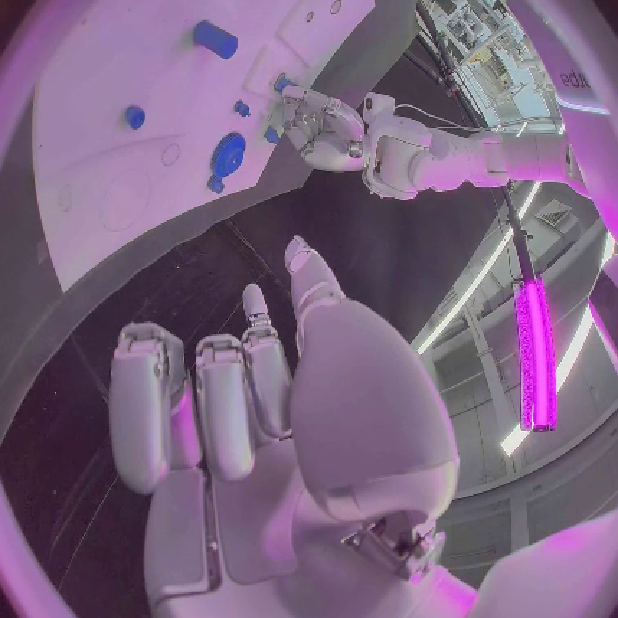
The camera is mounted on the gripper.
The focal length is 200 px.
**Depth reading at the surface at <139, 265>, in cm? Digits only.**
21.9

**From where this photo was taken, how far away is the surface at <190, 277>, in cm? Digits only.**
70.5

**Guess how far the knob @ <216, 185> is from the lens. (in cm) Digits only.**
25.8

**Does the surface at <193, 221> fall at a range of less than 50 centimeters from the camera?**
Yes.

